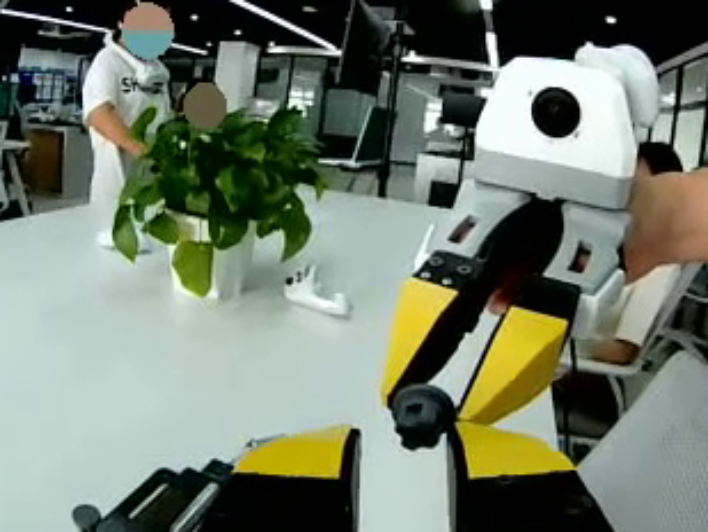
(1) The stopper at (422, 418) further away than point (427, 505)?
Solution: No
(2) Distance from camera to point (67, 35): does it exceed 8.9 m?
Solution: No
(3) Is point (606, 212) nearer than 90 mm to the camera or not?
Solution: No
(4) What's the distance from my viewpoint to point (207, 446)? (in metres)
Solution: 0.415 m
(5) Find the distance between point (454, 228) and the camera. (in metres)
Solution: 0.212 m
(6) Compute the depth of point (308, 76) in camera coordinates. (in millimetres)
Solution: 5441 mm
